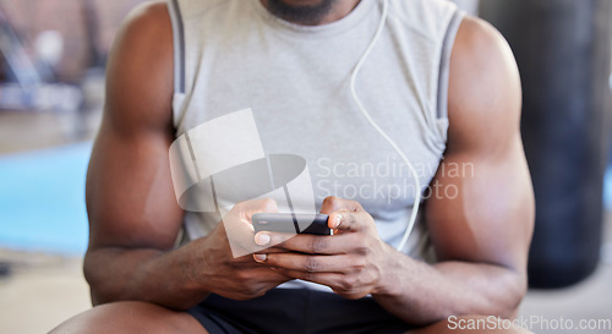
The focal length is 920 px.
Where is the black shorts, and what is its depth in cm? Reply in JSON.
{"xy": [296, 313], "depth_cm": 103.7}
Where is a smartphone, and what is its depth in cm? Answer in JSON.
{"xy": [291, 223], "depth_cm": 85.5}
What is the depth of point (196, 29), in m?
1.06
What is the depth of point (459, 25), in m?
1.06
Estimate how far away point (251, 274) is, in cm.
93.2
